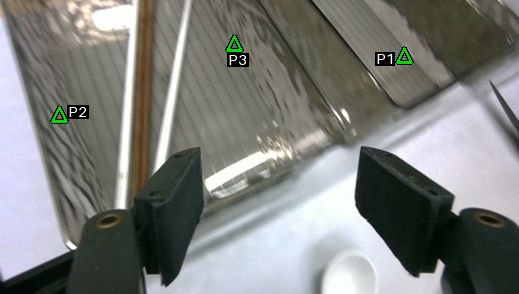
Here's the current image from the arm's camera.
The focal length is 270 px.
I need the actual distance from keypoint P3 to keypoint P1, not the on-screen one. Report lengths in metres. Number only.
0.197
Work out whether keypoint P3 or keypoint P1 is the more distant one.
keypoint P1
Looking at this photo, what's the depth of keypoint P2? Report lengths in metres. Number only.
0.165
